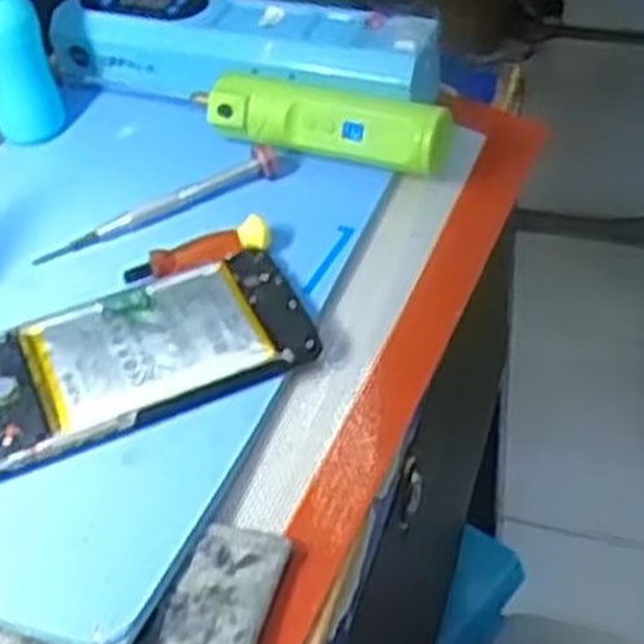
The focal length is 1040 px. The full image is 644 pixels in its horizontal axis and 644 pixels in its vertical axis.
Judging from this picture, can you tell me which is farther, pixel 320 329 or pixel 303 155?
pixel 303 155

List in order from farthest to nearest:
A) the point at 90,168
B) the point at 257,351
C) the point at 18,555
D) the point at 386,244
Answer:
the point at 90,168, the point at 386,244, the point at 257,351, the point at 18,555

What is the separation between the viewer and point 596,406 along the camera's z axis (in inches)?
57.51

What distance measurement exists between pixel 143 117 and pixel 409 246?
0.17 m

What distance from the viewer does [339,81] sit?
51.5cm

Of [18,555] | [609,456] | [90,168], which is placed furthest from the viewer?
[609,456]

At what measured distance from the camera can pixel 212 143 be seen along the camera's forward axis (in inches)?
20.64

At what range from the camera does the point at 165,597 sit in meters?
0.36

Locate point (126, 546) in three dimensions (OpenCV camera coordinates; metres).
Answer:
(-0.067, 0.077, 0.368)

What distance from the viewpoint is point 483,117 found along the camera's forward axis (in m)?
0.55

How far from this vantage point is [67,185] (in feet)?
1.76

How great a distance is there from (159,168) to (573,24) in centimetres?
182.8

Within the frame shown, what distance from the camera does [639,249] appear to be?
1.64 metres

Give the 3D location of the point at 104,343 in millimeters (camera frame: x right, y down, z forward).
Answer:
(-88, 9, 427)

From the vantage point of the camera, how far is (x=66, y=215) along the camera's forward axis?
51.1 centimetres

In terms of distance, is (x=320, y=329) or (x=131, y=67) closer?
(x=320, y=329)

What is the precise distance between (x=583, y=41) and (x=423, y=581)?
1.73 metres

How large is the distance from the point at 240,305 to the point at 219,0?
0.20 meters

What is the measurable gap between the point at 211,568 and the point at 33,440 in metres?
0.09

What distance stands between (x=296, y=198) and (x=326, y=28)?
9.9cm

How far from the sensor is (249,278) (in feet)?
1.49

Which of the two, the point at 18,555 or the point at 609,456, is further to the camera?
the point at 609,456

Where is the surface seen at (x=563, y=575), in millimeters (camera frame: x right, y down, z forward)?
(296, 309, 1288)
